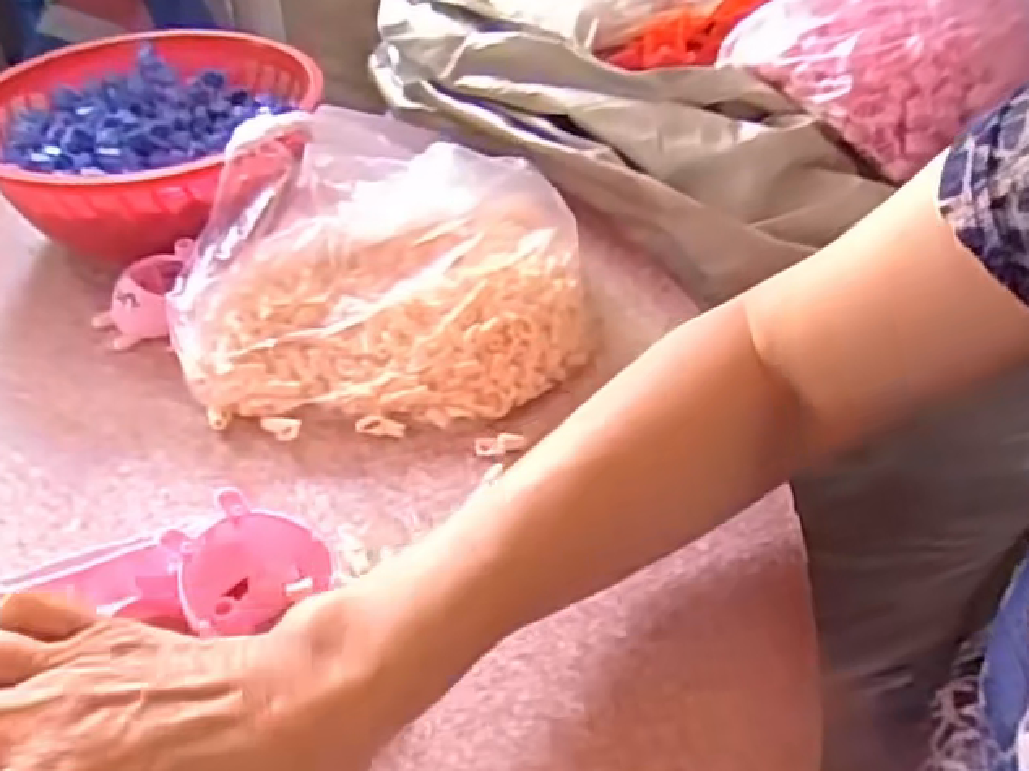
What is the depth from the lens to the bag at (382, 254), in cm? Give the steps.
Edges: (168, 294), (587, 294)
Physical span across the view ≈ 23.8 cm
Span in pixels = 587 − 168 = 419 px
Focal length ≈ 970 px
Distance = focal length × physical span / span in pixels = 970 × 23.8 / 419 = 55.1 cm
